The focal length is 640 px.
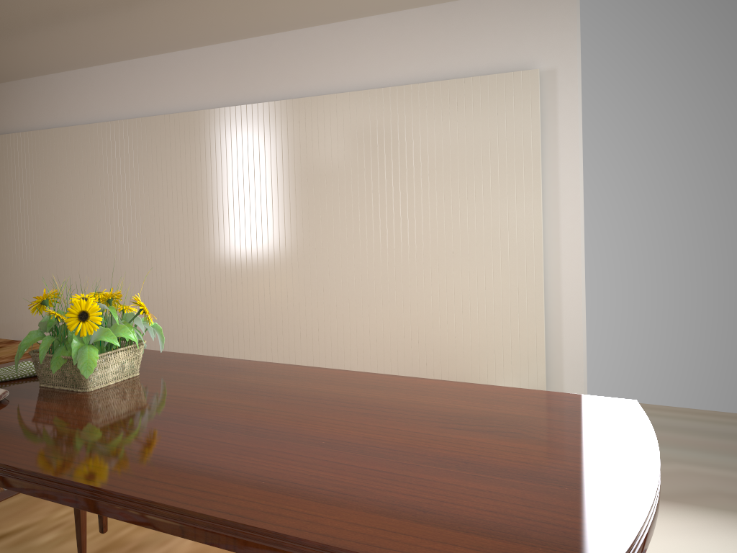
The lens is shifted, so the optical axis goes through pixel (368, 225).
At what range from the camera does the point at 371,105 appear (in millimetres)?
4237

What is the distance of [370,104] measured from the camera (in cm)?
424

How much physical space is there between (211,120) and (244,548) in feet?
14.2

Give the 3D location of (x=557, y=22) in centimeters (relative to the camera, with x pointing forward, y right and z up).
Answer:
(375, 111, 119)

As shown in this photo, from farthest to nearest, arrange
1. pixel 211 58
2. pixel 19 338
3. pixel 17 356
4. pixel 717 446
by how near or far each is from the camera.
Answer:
pixel 19 338 → pixel 211 58 → pixel 717 446 → pixel 17 356

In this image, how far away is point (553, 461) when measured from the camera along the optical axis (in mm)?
1001

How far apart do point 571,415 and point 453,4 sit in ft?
10.9

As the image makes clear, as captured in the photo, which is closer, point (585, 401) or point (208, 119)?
point (585, 401)

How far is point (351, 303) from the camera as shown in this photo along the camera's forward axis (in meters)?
4.37

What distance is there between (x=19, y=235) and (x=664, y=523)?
5.75 m

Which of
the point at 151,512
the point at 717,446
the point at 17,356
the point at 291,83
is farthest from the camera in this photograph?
the point at 291,83

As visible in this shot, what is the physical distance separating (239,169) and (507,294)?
2185 mm

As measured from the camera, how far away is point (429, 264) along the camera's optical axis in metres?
4.10

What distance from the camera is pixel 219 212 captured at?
486 cm

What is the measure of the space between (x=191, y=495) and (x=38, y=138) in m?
5.69

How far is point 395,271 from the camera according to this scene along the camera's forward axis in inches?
166

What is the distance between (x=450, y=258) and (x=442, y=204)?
1.14ft

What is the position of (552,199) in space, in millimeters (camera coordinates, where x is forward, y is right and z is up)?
(3800, 1098, 154)

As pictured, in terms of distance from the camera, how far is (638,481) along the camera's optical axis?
0.92 m

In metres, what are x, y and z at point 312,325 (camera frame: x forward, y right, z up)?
(4.52, -0.40, -0.71)

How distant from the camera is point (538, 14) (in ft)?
12.4

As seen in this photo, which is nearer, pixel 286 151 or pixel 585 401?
pixel 585 401
